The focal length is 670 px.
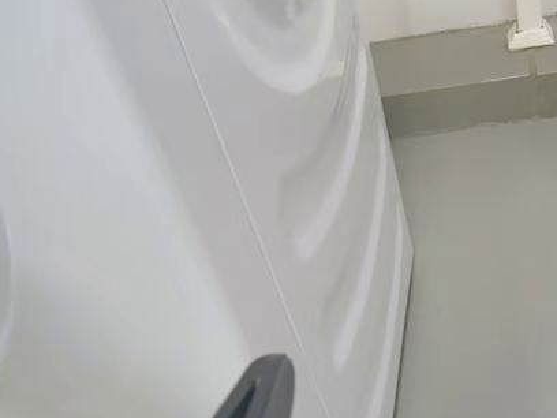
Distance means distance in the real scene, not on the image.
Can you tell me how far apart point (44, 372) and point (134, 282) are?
3.51 inches

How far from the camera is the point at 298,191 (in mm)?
403

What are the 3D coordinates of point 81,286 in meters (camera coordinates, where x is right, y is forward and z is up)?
(-0.085, 0.314, -0.035)

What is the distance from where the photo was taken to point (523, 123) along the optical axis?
964mm

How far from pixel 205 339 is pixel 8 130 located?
0.387 feet

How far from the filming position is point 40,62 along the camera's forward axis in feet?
0.832

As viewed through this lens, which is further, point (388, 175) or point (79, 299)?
point (388, 175)

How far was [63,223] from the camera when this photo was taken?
11.61 inches

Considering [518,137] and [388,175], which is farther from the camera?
[518,137]

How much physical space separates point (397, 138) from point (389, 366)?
21.42 inches

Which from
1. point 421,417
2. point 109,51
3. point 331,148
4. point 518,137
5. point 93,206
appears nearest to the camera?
point 109,51

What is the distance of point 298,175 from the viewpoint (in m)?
0.406

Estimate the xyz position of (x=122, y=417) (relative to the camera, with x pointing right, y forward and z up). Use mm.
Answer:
(-81, 365, -110)

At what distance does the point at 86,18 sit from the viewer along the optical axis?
24.1 centimetres

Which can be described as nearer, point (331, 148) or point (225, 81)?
point (225, 81)

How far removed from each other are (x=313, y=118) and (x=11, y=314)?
8.38 inches

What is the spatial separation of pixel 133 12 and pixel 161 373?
0.555 feet

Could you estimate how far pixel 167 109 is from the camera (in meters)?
0.275

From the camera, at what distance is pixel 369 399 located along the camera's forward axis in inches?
19.85

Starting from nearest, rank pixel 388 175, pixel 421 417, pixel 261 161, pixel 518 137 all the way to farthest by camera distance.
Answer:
pixel 261 161, pixel 421 417, pixel 388 175, pixel 518 137

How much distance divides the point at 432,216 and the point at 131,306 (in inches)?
23.28

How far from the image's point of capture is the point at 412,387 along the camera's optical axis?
2.010 ft

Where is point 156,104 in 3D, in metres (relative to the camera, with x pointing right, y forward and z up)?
(-0.044, 0.268, 0.038)
